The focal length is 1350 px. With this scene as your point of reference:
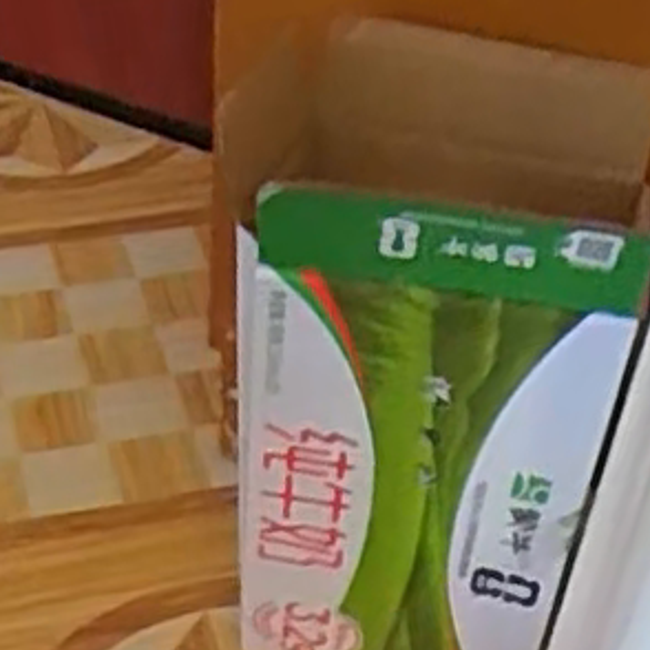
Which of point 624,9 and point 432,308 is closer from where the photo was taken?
point 432,308

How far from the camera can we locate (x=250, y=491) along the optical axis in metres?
0.763

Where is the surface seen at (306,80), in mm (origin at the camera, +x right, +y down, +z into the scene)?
(-11, -133, 754)

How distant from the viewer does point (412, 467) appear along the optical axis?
28.66 inches

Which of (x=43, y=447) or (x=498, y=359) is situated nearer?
(x=498, y=359)

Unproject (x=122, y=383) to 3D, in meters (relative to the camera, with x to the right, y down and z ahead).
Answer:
(-0.164, 0.047, 1.093)

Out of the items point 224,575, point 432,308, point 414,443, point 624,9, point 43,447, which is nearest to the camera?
point 432,308

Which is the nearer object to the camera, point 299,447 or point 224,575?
point 299,447

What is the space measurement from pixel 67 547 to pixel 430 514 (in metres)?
0.314

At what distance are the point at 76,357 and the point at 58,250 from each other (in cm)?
18.7

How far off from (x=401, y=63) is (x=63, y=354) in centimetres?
49.6

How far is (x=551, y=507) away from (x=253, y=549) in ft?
0.609

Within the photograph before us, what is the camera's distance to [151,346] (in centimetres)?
112.9

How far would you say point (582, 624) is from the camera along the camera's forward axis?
0.702 meters

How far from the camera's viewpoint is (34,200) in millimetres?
1332

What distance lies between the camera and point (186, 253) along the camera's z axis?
1.267 metres

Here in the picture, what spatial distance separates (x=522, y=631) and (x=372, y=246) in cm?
28.4

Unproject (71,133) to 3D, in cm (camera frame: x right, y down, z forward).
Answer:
(-27.1, -20.4, 145.5)

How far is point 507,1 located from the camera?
88.0 centimetres

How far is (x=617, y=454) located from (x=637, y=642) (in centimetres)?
10.1

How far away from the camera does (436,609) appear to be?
31.56 inches

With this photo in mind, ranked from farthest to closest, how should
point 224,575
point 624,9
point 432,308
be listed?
1. point 224,575
2. point 624,9
3. point 432,308

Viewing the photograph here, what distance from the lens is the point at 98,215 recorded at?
1312 millimetres
